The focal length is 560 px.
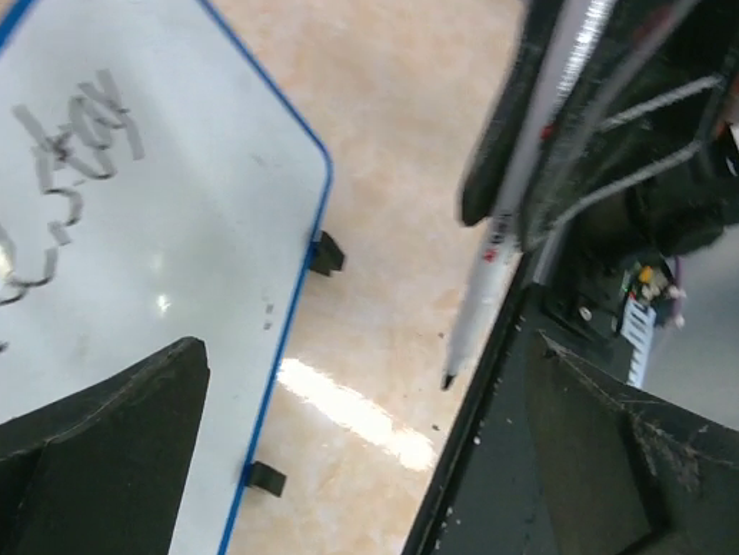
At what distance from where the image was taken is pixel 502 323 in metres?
0.452

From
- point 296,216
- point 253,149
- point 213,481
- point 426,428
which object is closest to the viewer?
point 213,481

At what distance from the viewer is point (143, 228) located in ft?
0.837

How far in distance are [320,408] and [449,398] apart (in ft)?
0.327

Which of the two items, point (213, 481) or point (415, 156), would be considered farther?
point (415, 156)

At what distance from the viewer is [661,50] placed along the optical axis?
158mm

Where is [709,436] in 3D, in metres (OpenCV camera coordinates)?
(0.050, 0.024, 0.083)

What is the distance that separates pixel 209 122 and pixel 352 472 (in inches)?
9.07

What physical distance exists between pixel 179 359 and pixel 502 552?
0.330 m

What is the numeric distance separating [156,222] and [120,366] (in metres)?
0.070

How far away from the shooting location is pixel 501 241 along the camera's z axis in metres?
0.152

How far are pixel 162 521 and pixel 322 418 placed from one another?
25.1 cm

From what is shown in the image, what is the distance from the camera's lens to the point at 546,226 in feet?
0.485

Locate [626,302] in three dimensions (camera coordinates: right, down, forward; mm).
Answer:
(234, 23, 510)

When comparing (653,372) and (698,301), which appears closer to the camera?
(653,372)

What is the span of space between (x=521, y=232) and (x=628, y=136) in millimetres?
52

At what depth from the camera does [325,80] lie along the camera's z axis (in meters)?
0.463

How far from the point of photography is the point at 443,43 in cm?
54.3

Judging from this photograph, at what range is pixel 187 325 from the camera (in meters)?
0.276

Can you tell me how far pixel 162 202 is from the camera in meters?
0.266

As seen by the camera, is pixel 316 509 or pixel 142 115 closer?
pixel 142 115

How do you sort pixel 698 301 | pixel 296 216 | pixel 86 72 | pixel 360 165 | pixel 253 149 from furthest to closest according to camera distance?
pixel 698 301, pixel 360 165, pixel 296 216, pixel 253 149, pixel 86 72

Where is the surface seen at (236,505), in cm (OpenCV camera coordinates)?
(-7.2, 12.4, 30.0)
